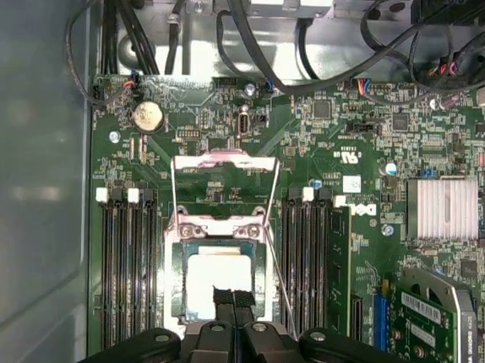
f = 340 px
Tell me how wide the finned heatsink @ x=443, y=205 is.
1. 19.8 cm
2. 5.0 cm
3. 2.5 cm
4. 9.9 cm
2
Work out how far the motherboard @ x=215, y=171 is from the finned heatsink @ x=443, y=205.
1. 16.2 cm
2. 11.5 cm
1
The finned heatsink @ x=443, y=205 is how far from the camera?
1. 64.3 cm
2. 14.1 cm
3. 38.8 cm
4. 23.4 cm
4
